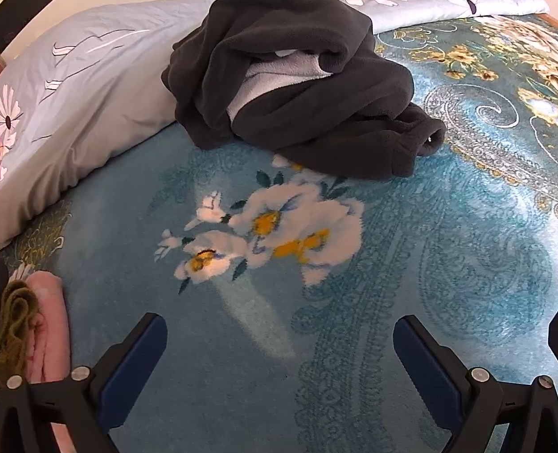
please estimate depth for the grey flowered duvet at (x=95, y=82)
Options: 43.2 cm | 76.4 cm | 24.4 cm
43.2 cm
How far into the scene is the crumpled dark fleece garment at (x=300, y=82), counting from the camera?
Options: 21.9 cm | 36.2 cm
21.9 cm
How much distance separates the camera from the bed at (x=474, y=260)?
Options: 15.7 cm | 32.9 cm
15.7 cm
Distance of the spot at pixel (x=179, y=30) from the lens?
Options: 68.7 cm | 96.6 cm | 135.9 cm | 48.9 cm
48.9 cm
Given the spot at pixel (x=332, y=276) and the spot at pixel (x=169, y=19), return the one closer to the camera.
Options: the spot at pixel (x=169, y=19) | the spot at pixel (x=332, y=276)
the spot at pixel (x=332, y=276)
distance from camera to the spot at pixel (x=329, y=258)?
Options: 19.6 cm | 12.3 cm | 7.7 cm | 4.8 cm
19.6 cm
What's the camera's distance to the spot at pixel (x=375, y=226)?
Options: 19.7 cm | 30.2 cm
19.7 cm
